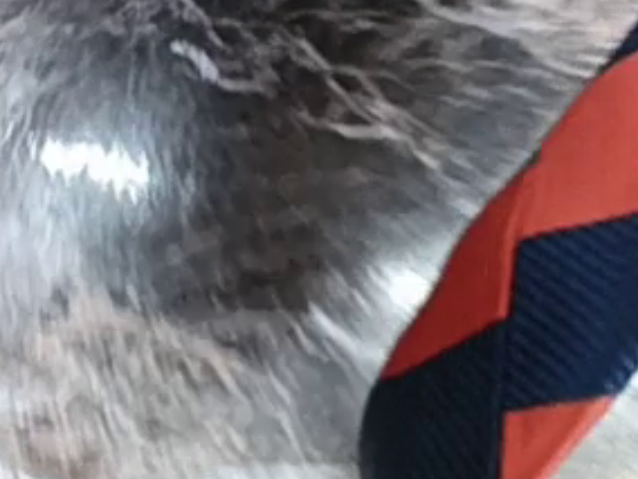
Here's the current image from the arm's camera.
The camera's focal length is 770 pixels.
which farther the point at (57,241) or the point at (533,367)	The point at (57,241).
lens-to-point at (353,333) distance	13.3 centimeters.
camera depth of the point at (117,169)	12.0 centimeters.
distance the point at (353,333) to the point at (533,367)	6.0 centimeters.
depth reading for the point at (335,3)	11.2 centimeters.
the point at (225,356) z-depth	13.4 centimeters.
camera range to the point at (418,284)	13.0 centimeters.
